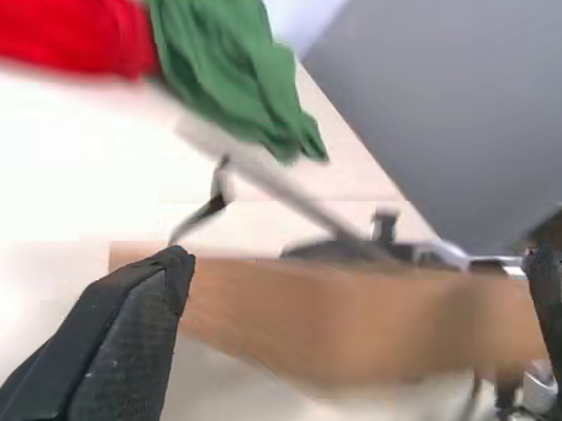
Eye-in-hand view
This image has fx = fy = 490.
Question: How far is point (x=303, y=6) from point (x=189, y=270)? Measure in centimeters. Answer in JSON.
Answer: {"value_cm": 76.6}

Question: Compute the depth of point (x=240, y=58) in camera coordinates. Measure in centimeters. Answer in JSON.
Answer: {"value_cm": 51.9}

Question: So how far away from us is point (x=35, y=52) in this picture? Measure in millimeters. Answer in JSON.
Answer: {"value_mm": 389}

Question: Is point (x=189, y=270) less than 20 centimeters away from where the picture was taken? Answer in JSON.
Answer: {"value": true}

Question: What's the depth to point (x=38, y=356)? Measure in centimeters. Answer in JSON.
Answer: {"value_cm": 6.6}

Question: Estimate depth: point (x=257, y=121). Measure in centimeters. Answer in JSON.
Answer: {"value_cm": 51.0}

